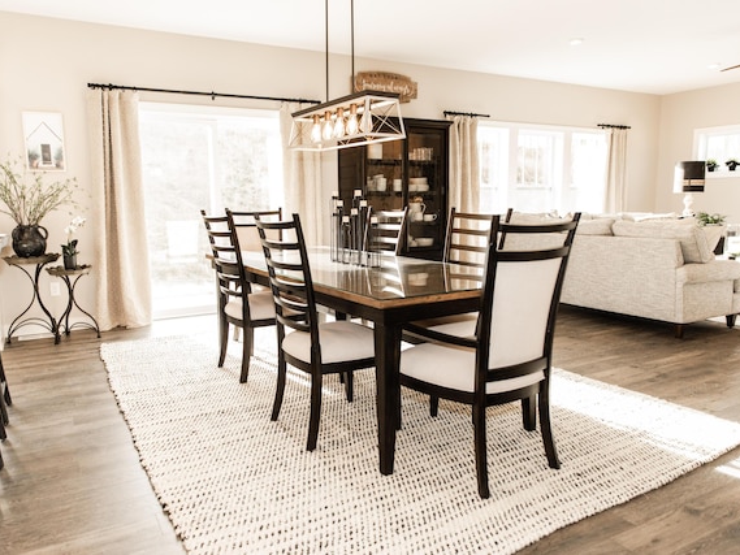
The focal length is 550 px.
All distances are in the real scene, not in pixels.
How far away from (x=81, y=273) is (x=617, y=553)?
14.2ft

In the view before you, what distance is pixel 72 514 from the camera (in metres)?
2.01

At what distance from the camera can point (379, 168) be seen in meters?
6.01

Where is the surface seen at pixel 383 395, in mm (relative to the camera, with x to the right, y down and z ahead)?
(51, 476, 2214)

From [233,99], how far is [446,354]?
4.07m

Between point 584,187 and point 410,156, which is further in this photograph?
point 584,187

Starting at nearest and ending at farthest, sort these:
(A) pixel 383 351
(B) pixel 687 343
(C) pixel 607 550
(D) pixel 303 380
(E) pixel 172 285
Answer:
1. (C) pixel 607 550
2. (A) pixel 383 351
3. (D) pixel 303 380
4. (B) pixel 687 343
5. (E) pixel 172 285

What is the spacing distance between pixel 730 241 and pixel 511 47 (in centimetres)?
315

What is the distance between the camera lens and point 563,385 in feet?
11.1

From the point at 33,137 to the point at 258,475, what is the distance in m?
3.83

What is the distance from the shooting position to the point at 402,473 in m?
2.29

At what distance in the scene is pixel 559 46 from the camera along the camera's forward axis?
19.2 ft

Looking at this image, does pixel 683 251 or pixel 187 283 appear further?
pixel 187 283

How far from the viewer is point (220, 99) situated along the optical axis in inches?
208

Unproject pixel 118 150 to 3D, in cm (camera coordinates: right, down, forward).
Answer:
(-221, -112, 476)

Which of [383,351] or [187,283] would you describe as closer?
[383,351]

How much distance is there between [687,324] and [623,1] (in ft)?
8.99

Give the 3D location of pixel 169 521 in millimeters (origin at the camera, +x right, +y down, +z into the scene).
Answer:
(-725, 884, 1965)

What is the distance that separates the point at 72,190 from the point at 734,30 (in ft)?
20.9

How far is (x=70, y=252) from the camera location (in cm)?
448

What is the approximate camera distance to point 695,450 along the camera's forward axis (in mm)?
2525

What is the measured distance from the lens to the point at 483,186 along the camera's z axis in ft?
24.3

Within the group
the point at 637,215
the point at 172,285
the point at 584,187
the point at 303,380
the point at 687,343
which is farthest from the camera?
the point at 584,187
